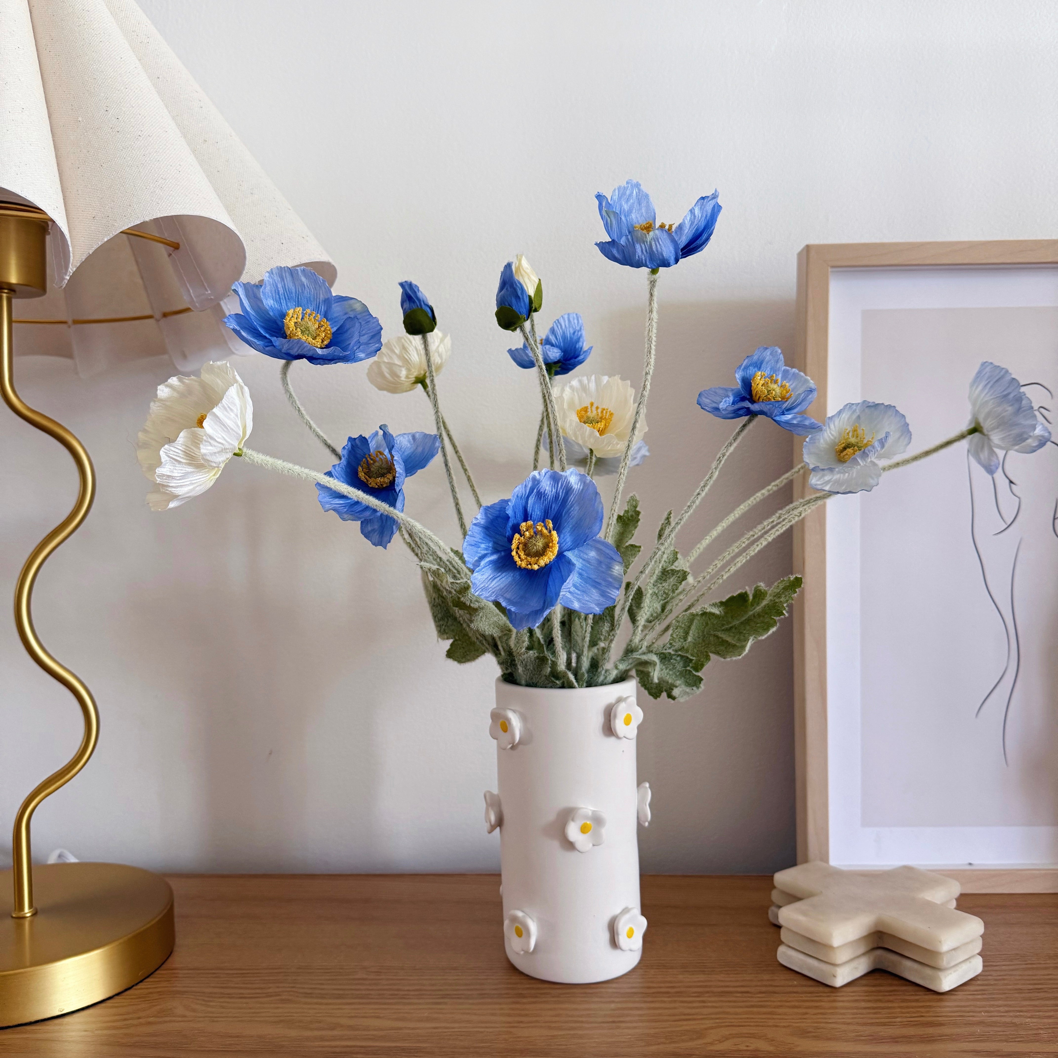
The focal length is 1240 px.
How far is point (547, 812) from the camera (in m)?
0.888
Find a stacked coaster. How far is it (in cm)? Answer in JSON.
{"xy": [874, 925], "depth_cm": 90.6}
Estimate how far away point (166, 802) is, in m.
1.169
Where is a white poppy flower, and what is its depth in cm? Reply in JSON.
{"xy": [193, 433], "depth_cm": 74.9}
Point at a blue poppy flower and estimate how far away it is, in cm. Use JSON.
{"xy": [544, 548], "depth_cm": 73.9}
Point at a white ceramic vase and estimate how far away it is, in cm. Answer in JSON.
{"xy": [568, 829], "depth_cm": 87.7}
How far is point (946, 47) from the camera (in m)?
1.105
